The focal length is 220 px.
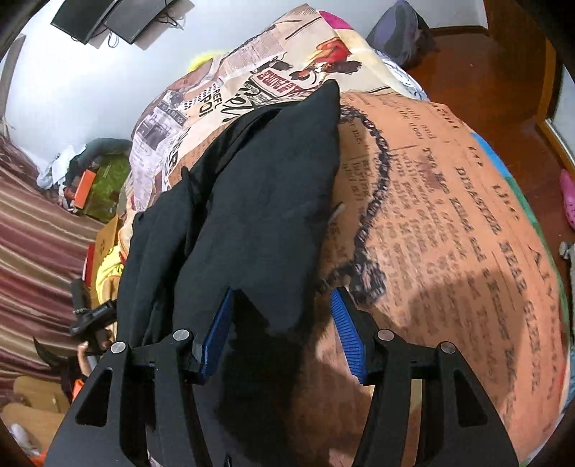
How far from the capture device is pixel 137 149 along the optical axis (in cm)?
54.3

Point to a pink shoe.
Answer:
(569,194)

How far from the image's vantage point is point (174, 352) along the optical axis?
0.064m

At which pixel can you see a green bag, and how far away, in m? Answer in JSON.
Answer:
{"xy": [107, 183], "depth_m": 1.230}

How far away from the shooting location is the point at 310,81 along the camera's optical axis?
34.8cm

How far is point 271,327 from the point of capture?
0.379ft

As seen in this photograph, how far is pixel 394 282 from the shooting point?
0.396 ft

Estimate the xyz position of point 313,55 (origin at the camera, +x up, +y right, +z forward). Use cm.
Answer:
(41.8, 7.6, 37.6)

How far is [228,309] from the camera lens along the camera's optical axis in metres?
0.096

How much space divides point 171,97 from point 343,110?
0.637 meters

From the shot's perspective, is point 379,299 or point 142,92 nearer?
point 379,299

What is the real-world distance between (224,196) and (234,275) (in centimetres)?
6.5

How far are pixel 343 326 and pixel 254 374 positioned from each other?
6.0 centimetres

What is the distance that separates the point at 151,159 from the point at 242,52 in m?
0.397

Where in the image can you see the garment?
[259,215]

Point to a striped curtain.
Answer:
(32, 244)

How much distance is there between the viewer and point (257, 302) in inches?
4.71

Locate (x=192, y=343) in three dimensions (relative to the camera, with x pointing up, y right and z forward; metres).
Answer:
(-0.039, -0.033, 0.071)

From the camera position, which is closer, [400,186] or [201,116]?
[400,186]

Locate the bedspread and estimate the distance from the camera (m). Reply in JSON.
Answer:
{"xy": [449, 234], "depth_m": 0.116}

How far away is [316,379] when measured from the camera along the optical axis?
113 mm

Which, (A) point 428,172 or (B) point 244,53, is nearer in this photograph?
(A) point 428,172
